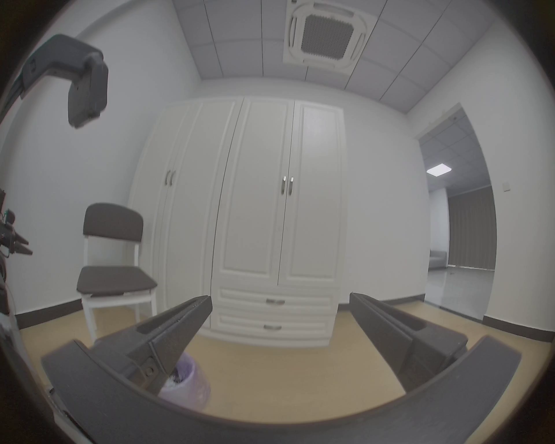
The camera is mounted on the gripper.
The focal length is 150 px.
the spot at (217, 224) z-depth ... 86.3 cm
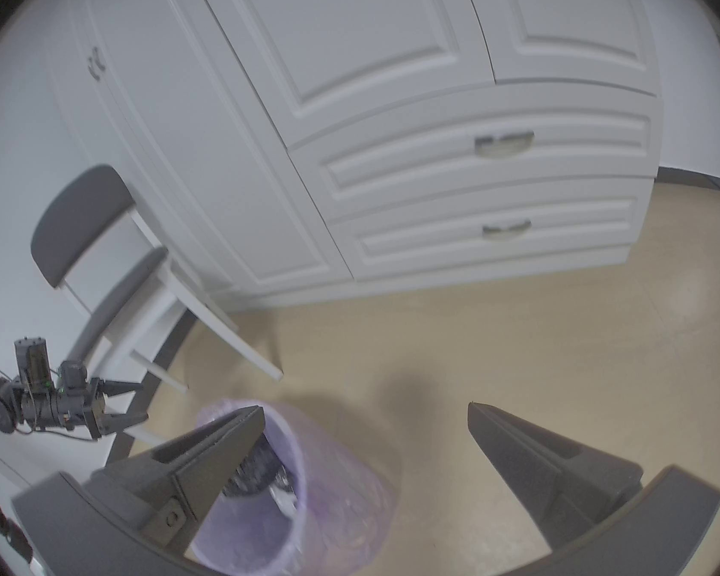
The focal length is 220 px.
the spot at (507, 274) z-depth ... 52.3 cm
